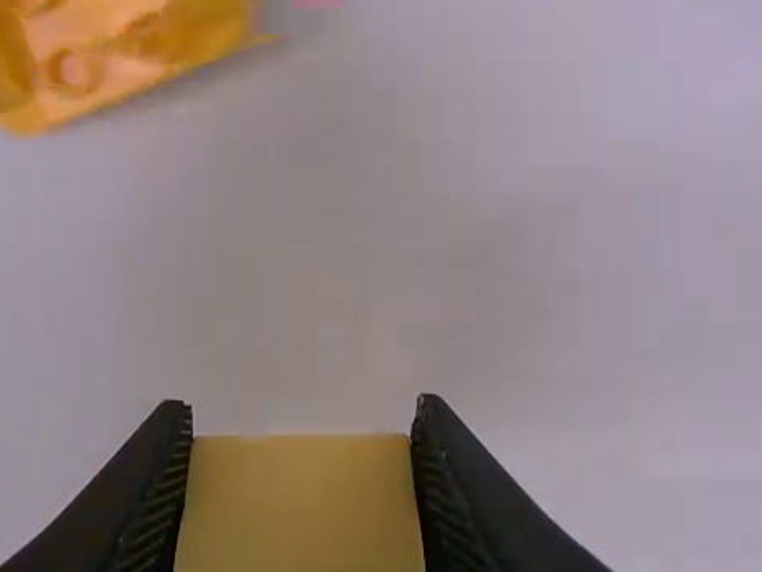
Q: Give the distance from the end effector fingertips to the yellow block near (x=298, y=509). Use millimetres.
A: It measures 13 millimetres.
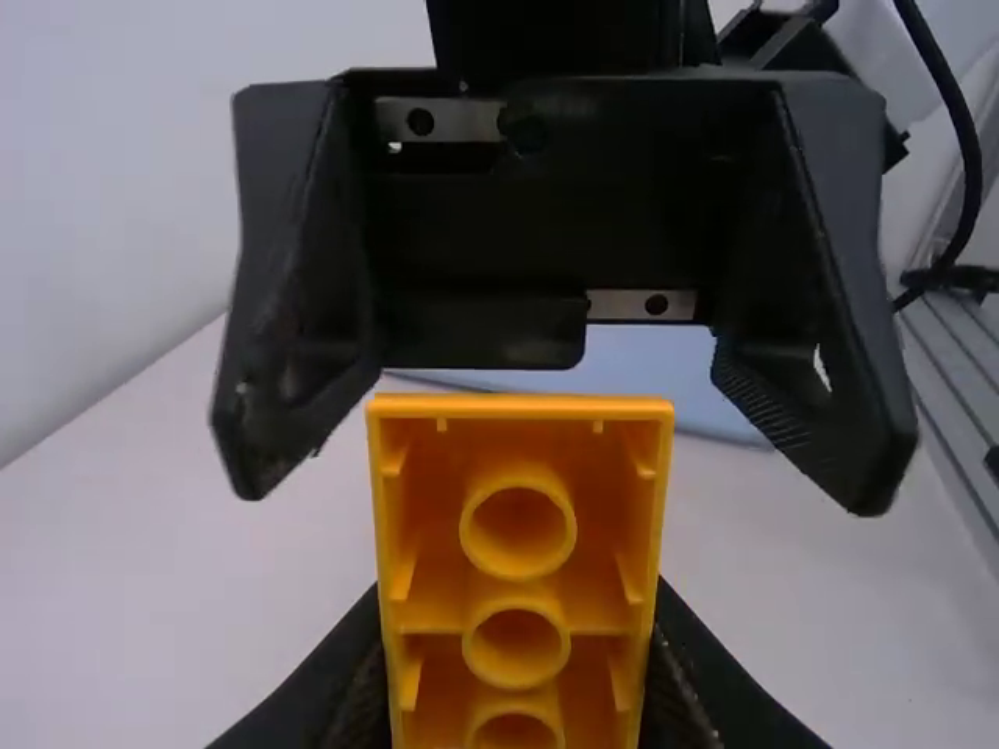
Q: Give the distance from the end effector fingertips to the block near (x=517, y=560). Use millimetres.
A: It measures 30 millimetres.
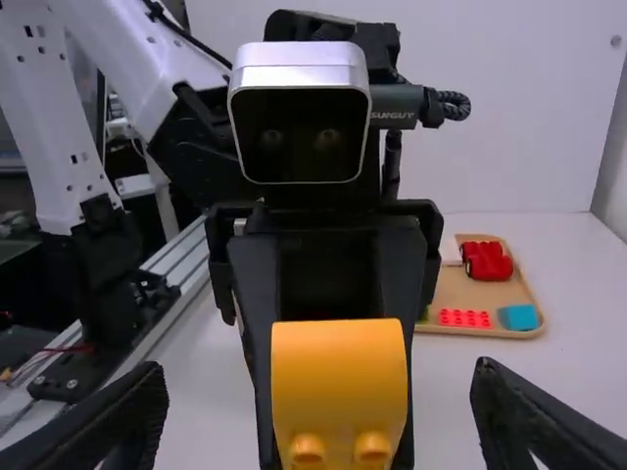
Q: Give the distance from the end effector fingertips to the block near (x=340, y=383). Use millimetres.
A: It measures 11 millimetres.
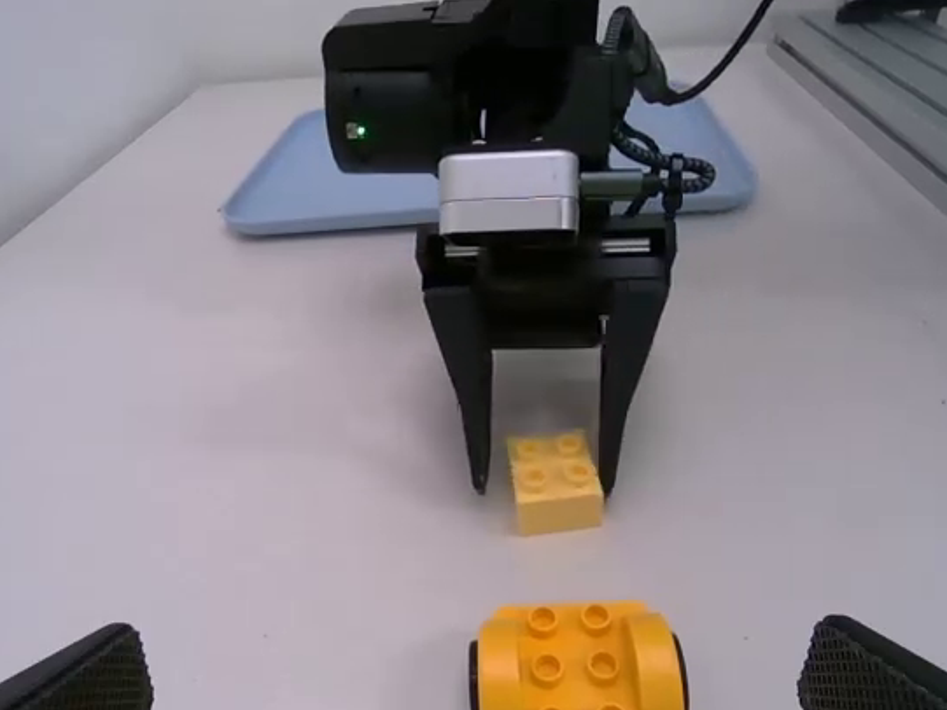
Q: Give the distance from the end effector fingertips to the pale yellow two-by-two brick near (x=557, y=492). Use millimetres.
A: It measures 163 millimetres.
